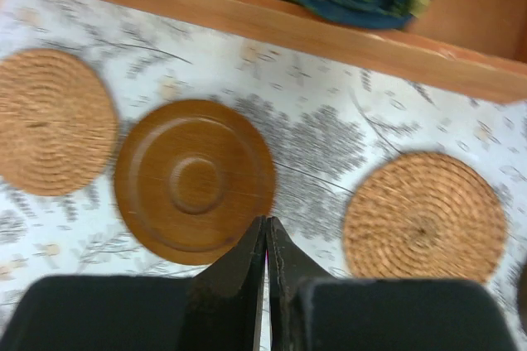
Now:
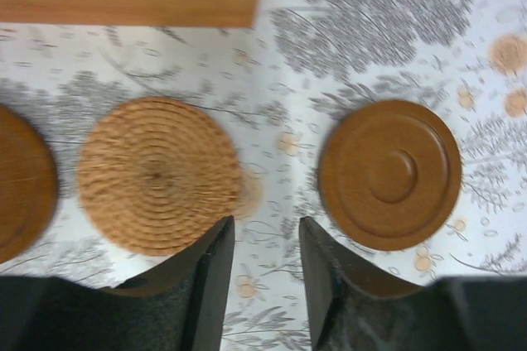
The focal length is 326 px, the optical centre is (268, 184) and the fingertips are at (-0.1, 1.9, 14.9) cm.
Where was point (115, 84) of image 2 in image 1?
[353, 125]
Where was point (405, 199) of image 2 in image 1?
out of view
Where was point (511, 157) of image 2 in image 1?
out of view
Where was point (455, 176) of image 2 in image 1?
out of view
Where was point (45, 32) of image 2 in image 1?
[304, 61]
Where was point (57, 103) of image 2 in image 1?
[294, 130]
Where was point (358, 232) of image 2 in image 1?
out of view
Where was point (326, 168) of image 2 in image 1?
out of view
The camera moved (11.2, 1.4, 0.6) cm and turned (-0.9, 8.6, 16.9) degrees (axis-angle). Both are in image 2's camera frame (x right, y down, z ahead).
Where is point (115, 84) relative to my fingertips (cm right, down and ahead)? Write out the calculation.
Same point in image 1: (353, 125)
Lens distortion: small
Corrected for the turn = (353, 125) rotated by (0.9, -8.6, -16.9) degrees = (282, 106)
Parallax in x = 282 - 115 = 167 px
Pixels from centre = 282 - 268 = 14 px
Depth = (focal length × move right - pixels from centre × move ahead) / parallax = (326 × 11.2 - 14 × 0.6) / 167 = (3651.2 - 8.4) / 167 = 3642.8 / 167 = 21.8 cm
Right of the camera = (x - centre x) × depth / focal length = (115 - 268) × 21.8 / 326 = -10.2 cm
Down from the camera = (y - centre y) × depth / focal length = (84 - 184) × 21.8 / 326 = -6.7 cm
From the fingertips = (right, down, depth) - fingertips = (-10.2, -6.7, 21.8) - (-0.1, 1.9, 14.9) = (-10.1, -8.6, 6.9) cm
Would closing now pinch that exact spot? no
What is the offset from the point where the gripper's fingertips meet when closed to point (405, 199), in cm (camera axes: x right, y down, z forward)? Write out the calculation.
Same point in image 1: out of view, so can't triangulate
Estimated depth ≈ 23.8 cm
Right of the camera = (x - centre x) × depth / focal length = (405 - 268) × 23.8 / 326 = 10.0 cm
Down from the camera = (y - centre y) × depth / focal length = (199 - 184) × 23.8 / 326 = 1.1 cm
From the fingertips = (right, down, depth) - fingertips = (10.0, 1.1, 23.8) - (-0.1, 1.9, 14.9) = (10.1, -0.8, 8.9) cm
Would closing now pinch that exact spot? no
